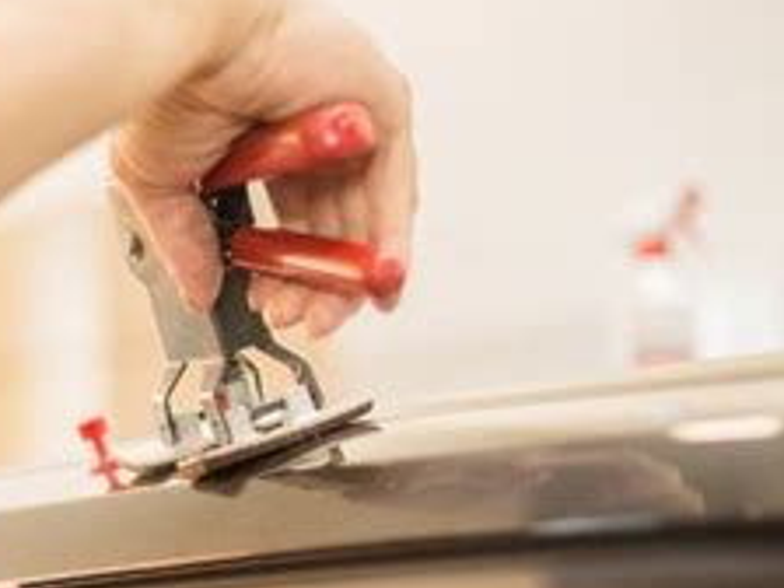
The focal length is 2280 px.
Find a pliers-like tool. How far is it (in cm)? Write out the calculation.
Pixel: (232, 316)
Edge pixels: (197, 477), (313, 110)
Size in the image = sqrt((313 - 197)^2 + (477 - 110)^2) = 385 px
True size ≈ 14.3 cm
Distance from the camera = focal length * true size / size in the image = 2280 * 14.3 / 385 = 84.7 cm
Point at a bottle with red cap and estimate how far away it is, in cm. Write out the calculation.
Pixel: (666, 285)
Edge pixels: (659, 365), (684, 187)
Size in the image = sqrt((684 - 659)^2 + (365 - 187)^2) = 180 px
True size ≈ 17.6 cm
Distance from the camera = focal length * true size / size in the image = 2280 * 17.6 / 180 = 222.9 cm
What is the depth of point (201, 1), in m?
0.71
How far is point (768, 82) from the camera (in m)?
2.44
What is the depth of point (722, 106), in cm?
248.2
